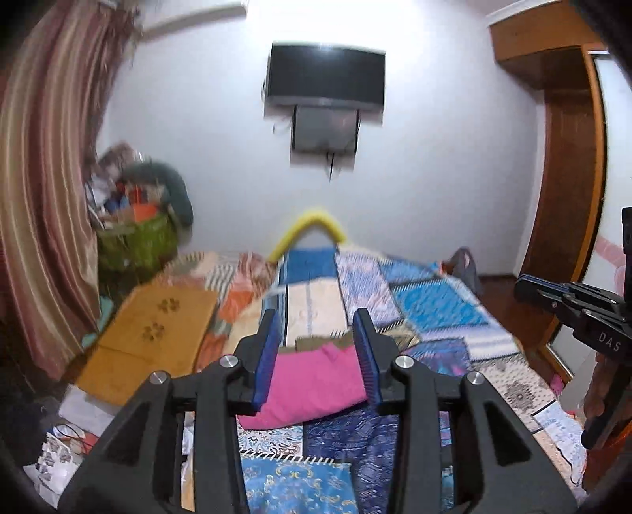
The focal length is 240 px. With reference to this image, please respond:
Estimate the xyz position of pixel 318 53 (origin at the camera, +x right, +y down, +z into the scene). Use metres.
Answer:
(0.010, -1.246, 1.122)

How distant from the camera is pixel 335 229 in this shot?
1.636 m

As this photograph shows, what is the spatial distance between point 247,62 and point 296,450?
1823mm

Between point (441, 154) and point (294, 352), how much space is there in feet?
5.380

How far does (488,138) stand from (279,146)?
5.321 ft

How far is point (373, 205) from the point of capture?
63.21 inches

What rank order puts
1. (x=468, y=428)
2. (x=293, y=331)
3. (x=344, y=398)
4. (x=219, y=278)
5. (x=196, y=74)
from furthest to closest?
(x=196, y=74) → (x=219, y=278) → (x=293, y=331) → (x=344, y=398) → (x=468, y=428)

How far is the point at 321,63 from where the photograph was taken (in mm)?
1152

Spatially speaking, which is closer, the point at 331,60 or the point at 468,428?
the point at 468,428

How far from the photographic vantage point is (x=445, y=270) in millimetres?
1086

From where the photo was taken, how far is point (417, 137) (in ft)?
4.679

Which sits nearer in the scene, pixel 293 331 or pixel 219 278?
pixel 293 331

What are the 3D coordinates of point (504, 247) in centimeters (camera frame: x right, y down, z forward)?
(180.1, -7.3, 183.0)

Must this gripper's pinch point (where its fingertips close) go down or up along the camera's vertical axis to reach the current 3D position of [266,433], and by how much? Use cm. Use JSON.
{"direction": "down", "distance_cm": 25.5}

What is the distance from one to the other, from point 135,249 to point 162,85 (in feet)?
3.805

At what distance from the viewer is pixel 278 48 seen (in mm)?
1089

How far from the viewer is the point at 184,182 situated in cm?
143.5

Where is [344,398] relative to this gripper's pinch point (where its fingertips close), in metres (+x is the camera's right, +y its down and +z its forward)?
(0.049, 0.218, 0.244)

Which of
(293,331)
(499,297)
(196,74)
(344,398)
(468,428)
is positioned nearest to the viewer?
(468,428)

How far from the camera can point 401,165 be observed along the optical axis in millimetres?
1501

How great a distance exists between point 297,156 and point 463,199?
129.2cm

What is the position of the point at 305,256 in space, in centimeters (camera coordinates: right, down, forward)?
(-4.5, 0.6, 92.7)

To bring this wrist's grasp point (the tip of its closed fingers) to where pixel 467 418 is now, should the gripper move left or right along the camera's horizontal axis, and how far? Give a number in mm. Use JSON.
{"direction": "right", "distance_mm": 44}

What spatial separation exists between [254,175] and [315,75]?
757mm

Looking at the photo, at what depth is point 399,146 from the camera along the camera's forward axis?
145.0 cm

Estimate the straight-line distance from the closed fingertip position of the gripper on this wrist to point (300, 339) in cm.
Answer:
45.7
